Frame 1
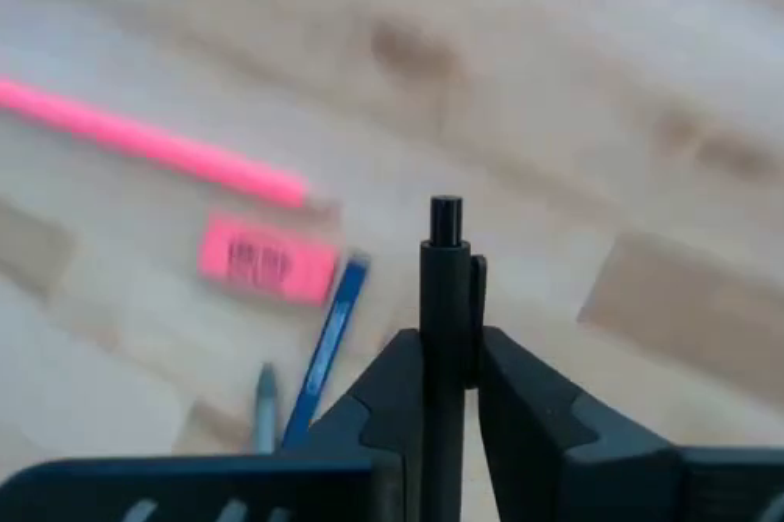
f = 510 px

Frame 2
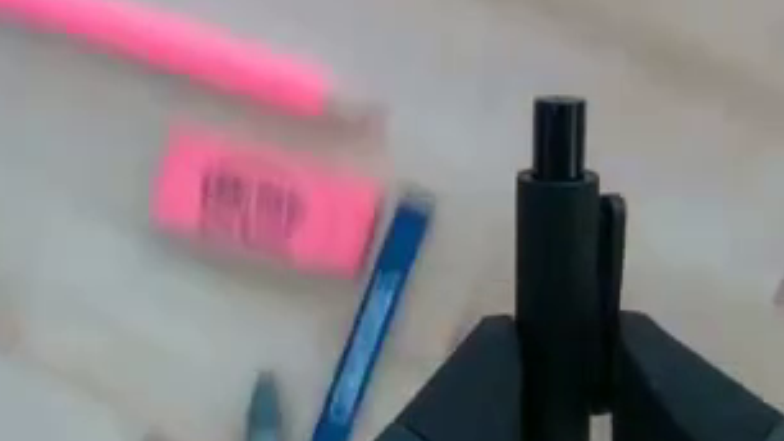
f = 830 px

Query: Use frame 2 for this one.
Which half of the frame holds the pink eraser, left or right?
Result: Left.
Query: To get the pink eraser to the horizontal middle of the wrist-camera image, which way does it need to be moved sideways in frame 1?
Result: Right.
